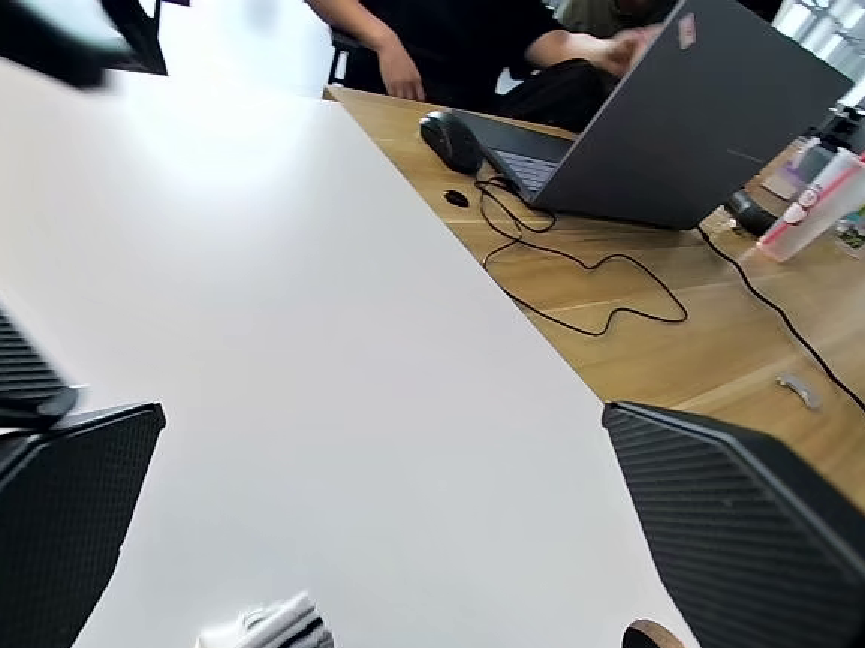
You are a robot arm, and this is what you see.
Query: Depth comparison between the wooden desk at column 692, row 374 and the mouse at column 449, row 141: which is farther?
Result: The more distant is the mouse.
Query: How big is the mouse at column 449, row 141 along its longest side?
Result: Roughly 0.096 m.
